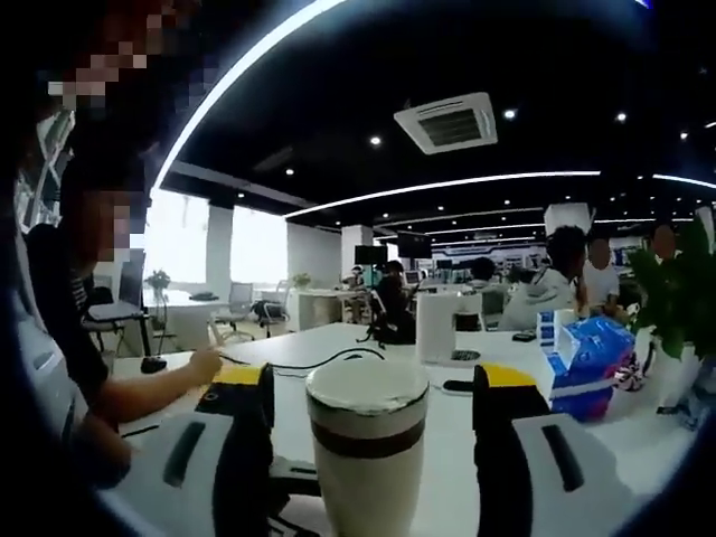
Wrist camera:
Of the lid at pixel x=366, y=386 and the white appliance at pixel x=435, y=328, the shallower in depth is the lid.
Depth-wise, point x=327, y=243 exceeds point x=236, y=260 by one hundred fifty-eight centimetres.
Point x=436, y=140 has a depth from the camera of two hundred fifty-two centimetres.
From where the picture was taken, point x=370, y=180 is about four hundred thirty-six centimetres away.
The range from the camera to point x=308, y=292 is three hundred ninety-four centimetres.
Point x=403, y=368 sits eleven centimetres from the camera.
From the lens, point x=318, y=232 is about six hundred centimetres away.
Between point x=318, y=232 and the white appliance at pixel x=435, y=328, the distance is five hundred sixty-five centimetres.
